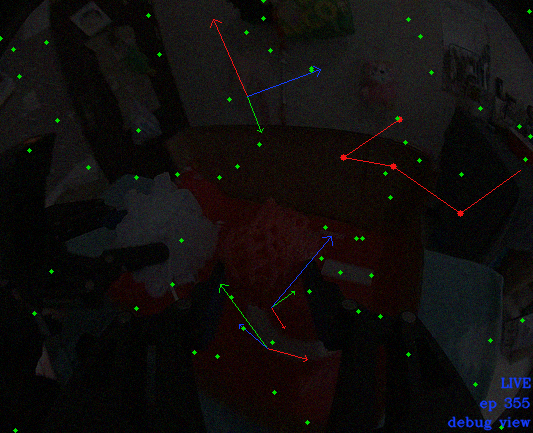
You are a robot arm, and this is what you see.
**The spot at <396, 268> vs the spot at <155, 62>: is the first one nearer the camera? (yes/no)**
yes

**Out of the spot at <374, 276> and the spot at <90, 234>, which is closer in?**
The spot at <374, 276> is the nearer one.

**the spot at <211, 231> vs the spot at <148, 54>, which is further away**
The more distant is the spot at <148, 54>.

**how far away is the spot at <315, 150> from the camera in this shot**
Approximately 22.4 centimetres.

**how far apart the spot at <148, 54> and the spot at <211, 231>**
Straight line: 160.4 centimetres.

